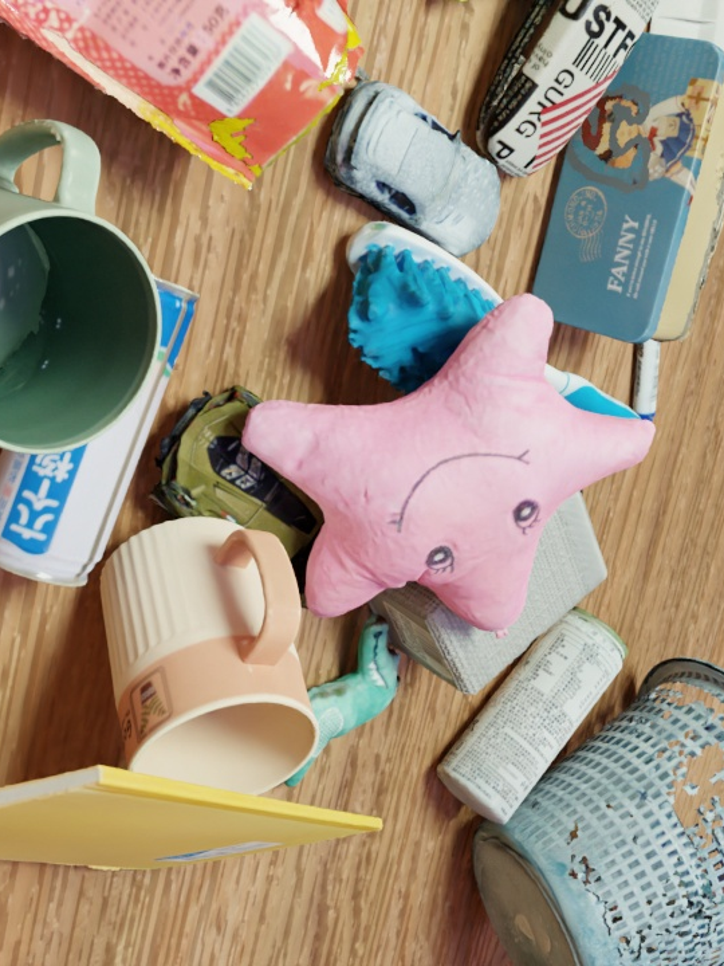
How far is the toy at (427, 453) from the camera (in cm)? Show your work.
Opposite edges: (304, 581), (656, 432)
Physical span ≈ 18.8 cm
Span in pixels = √((656 - 304)² + (581 - 432)²) = 382 px
Focal length ≈ 1230 px
Distance from the camera = focal length × physical span / span in pixels = 1230 × 18.8 / 382 = 60.5 cm
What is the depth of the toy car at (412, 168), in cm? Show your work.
Opposite edges: (336, 116), (496, 219)
Physical span ≈ 9.7 cm
Span in pixels = √((496 - 336)² + (219 - 116)²) = 190 px
Distance from the camera = focal length × physical span / span in pixels = 1230 × 9.7 / 190 = 62.8 cm
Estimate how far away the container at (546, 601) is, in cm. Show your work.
Opposite edges: (397, 647), (599, 545)
Physical span ≈ 13.1 cm
Span in pixels = √((599 - 397)² + (647 - 545)²) = 226 px
Distance from the camera = focal length × physical span / span in pixels = 1230 × 13.1 / 226 = 71.3 cm
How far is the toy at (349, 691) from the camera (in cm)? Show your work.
Opposite edges: (394, 650), (285, 782)
Physical span ≈ 9.8 cm
Span in pixels = √((394 - 285)² + (782 - 650)²) = 171 px
Distance from the camera = focal length × physical span / span in pixels = 1230 × 9.8 / 171 = 70.5 cm
